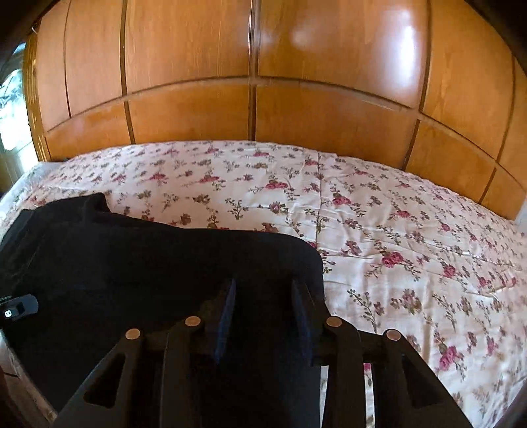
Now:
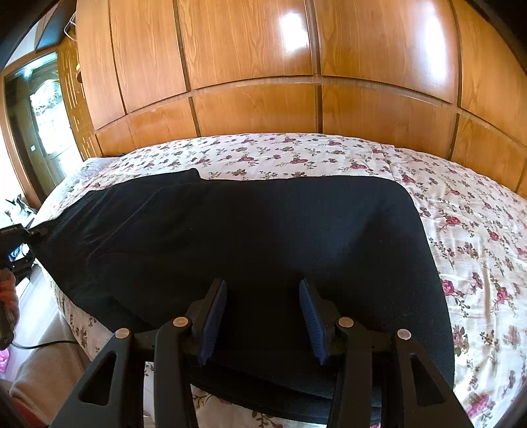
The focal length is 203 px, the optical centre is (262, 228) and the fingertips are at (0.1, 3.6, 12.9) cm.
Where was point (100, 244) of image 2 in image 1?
[17, 280]
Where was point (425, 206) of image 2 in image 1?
[354, 240]
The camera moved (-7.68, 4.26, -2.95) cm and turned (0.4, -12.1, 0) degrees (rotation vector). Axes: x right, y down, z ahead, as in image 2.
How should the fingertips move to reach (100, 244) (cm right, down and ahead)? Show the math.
Same point in image 1: (17, 280)
Lens distortion: too large to triangulate
Depth by eye ≈ 18.6 cm
Right of the camera ≈ -19.3 cm
Down from the camera ≈ 1.9 cm
From the fingertips = (right, down, depth) - fingertips = (-19.3, 1.9, 18.6) - (0.1, 3.6, 12.9) = (-19.4, -1.7, 5.7) cm
Between the fingers? no
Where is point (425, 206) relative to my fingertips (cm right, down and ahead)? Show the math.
Same point in image 1: (354, 240)
Lens distortion: too large to triangulate
Depth by eye ≈ 20.0 cm
Right of the camera ≈ 21.2 cm
Down from the camera ≈ -2.9 cm
From the fingertips = (right, down, depth) - fingertips = (21.2, -2.9, 20.0) - (0.1, 3.6, 12.9) = (21.1, -6.5, 7.1) cm
Between the fingers? no
